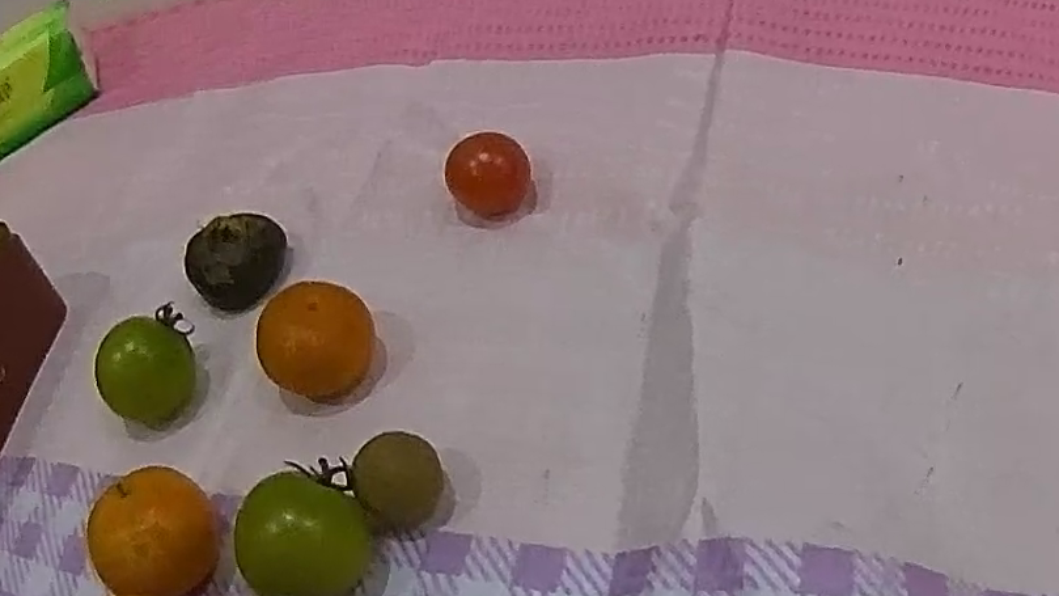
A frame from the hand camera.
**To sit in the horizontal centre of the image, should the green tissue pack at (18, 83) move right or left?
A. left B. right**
B. right

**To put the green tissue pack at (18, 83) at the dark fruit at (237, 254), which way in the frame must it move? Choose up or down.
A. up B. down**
B. down

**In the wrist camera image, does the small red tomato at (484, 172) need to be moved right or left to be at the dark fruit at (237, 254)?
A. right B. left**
B. left

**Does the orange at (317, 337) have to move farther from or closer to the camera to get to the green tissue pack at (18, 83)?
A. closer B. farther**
B. farther

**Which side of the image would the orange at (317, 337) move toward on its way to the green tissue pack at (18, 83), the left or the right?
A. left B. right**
A. left

